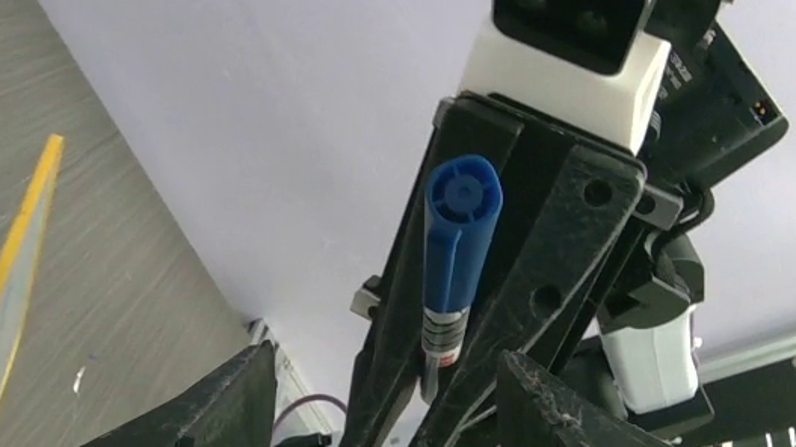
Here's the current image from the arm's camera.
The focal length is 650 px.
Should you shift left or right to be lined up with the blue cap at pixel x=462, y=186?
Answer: Right
